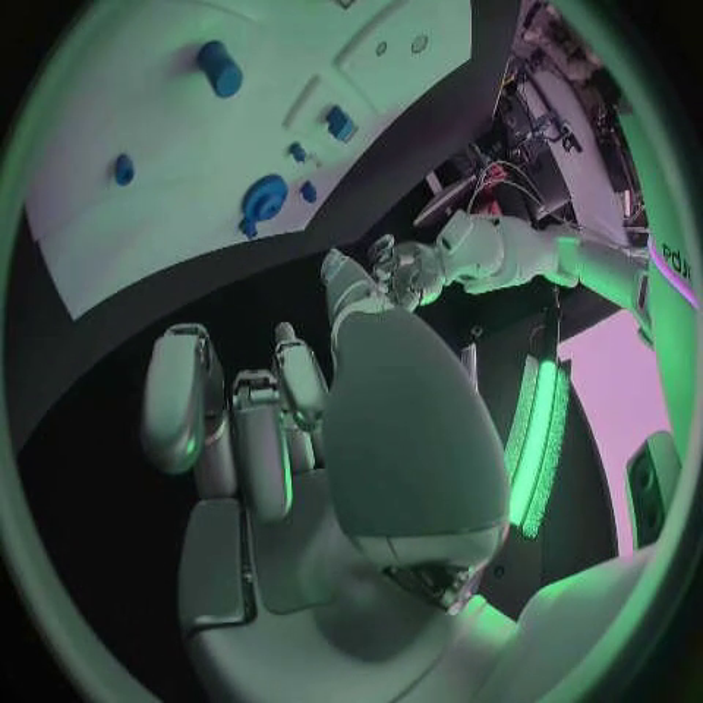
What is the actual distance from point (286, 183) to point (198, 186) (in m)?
0.125

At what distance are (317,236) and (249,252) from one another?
0.212 m

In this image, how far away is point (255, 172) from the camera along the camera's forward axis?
0.170m

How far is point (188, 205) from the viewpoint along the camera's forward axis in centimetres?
13.6

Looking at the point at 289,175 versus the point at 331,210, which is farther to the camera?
the point at 331,210

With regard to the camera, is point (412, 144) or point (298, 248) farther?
point (298, 248)

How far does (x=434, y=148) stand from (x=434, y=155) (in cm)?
5.3

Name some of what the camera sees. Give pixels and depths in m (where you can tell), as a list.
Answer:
- board [145, 176]
- gear [264, 198]: 0.200 m

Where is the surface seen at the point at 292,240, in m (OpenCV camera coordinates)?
(-0.121, -0.195, 0.402)

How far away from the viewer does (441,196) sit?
4.086 ft

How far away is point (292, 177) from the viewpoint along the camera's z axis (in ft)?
0.723

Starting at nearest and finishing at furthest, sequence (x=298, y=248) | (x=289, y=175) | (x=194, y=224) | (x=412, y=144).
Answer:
(x=194, y=224) → (x=289, y=175) → (x=412, y=144) → (x=298, y=248)

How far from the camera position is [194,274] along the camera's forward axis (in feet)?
0.783

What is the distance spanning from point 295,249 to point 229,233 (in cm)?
24.8

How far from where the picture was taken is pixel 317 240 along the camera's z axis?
1.656 ft

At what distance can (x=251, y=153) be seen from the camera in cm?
14.3

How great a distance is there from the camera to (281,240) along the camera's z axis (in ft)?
1.213

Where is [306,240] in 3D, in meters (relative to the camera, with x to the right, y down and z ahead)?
(-0.100, -0.222, 0.462)
